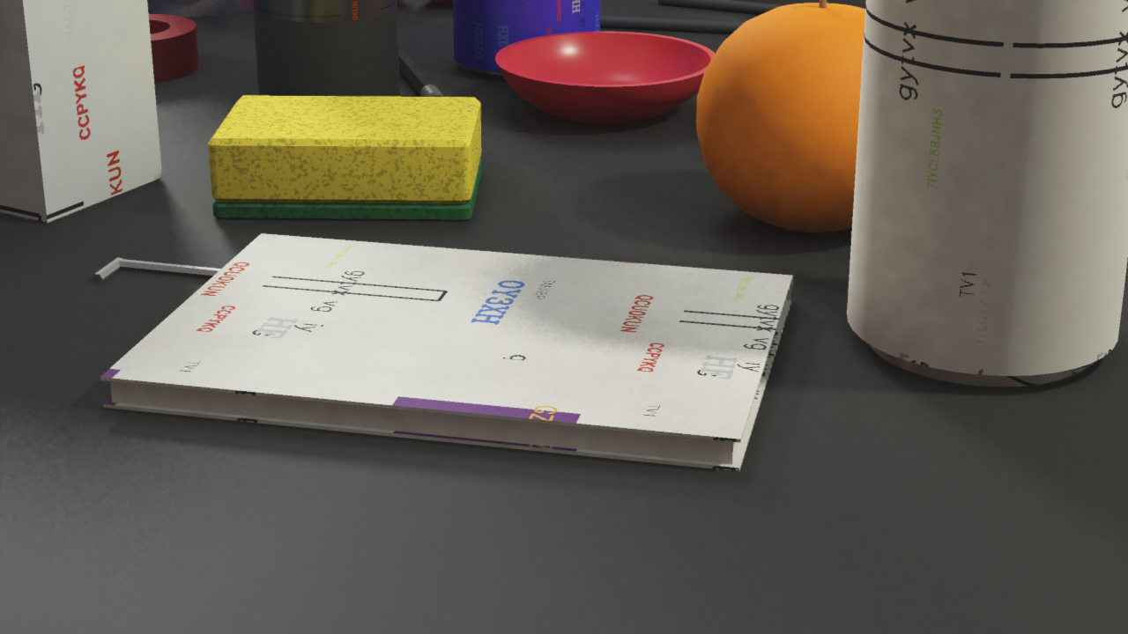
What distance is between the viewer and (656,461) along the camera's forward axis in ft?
1.565

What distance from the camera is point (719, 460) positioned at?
0.474 m

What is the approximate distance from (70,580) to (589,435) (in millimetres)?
135

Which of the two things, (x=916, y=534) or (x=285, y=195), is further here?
(x=285, y=195)

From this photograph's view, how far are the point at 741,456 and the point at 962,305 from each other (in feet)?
0.261

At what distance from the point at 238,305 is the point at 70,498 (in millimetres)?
108

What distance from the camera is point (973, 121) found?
489 mm

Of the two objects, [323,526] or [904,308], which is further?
[904,308]

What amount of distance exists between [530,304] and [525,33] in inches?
11.10

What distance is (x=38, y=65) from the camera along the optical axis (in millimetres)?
629

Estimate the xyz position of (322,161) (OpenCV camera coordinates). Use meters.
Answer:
(-0.083, -0.054, 0.642)

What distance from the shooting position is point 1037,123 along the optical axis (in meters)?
0.486

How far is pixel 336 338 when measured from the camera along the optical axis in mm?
530

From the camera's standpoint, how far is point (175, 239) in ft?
2.077

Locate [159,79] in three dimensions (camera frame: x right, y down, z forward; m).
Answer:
(-0.178, -0.105, 0.822)

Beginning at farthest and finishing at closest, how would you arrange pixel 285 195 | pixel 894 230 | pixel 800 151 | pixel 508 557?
1. pixel 285 195
2. pixel 800 151
3. pixel 894 230
4. pixel 508 557

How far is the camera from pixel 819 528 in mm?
445
